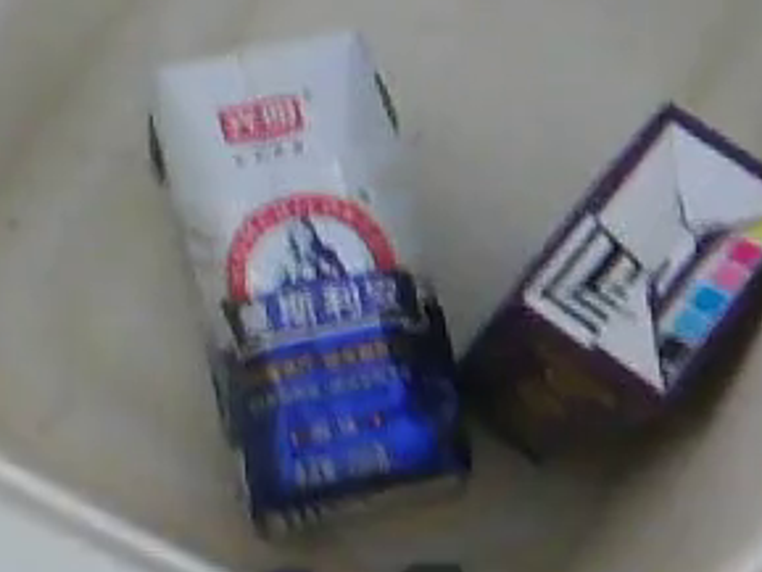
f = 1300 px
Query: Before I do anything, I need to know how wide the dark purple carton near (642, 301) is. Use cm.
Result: Roughly 3.9 centimetres.
